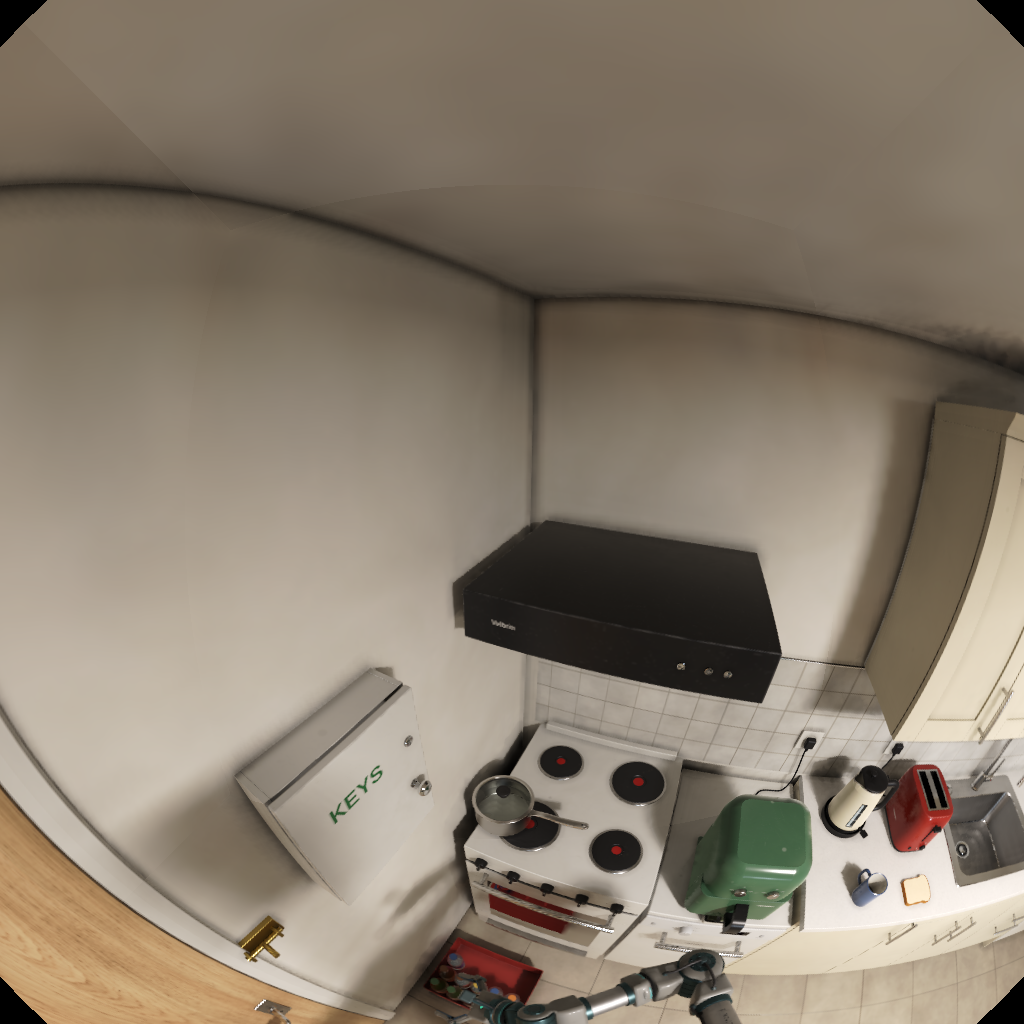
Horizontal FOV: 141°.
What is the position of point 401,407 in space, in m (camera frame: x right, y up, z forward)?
(-0.176, 0.166, 0.633)

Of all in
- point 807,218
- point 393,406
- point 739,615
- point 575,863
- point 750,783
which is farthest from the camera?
point 750,783

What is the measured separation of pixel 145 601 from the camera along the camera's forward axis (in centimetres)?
29.4

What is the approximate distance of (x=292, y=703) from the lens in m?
0.49

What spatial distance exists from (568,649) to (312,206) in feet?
2.60

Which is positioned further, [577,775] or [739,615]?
[577,775]

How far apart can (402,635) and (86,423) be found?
606mm

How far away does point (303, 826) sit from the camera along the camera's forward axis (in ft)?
1.27

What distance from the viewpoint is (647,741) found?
1258mm

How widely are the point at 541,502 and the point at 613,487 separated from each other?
21.6cm

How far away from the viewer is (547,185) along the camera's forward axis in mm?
357

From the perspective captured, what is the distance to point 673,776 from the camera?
1.14 m

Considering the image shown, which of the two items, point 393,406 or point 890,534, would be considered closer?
point 393,406

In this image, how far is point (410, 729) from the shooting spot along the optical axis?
24.05 inches

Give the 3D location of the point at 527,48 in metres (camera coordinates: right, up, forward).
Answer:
(0.010, 0.287, 0.141)

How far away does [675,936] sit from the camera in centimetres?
72.2

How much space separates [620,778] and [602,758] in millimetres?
112

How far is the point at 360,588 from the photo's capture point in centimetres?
60.4

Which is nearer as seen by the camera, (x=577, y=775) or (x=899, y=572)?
(x=899, y=572)

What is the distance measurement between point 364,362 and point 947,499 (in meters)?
1.22

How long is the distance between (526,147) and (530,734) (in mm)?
1715

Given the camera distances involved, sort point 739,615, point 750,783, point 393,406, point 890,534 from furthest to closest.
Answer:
1. point 750,783
2. point 890,534
3. point 739,615
4. point 393,406

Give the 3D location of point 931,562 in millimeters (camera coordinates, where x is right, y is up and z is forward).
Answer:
(988, -119, 620)
